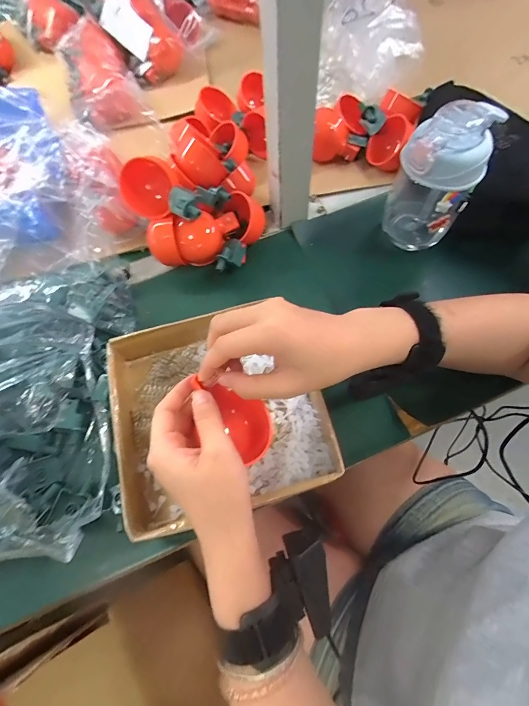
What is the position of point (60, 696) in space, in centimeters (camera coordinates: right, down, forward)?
(-26.2, 44.1, 43.2)

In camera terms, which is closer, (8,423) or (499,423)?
(8,423)

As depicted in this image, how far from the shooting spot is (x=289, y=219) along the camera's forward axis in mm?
443

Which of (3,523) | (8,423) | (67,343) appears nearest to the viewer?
(3,523)

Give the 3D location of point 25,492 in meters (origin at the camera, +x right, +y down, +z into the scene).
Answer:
(-0.210, 0.123, 0.296)

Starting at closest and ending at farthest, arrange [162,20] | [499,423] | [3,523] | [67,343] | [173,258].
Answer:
[3,523] < [67,343] < [173,258] < [499,423] < [162,20]

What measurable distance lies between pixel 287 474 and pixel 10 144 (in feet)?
1.30

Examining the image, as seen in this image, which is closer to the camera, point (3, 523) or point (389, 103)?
point (3, 523)

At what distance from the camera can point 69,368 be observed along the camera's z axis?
0.35 metres

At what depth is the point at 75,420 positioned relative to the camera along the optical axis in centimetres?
34.3

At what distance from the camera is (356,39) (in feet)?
1.61

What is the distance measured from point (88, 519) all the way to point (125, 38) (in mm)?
753

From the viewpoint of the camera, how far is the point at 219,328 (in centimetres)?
24.6

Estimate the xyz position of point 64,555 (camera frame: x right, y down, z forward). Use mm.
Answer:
(-157, 159, 266)

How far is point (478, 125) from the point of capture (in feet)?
1.03

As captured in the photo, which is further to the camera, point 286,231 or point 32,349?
point 286,231

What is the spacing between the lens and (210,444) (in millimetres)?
237

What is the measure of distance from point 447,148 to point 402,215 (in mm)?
117

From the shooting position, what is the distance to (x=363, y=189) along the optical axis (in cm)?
47.1

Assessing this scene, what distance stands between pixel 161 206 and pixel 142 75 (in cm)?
38.4

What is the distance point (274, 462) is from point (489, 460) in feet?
1.34

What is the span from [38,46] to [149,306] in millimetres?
648

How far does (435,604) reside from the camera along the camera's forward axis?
0.33 metres
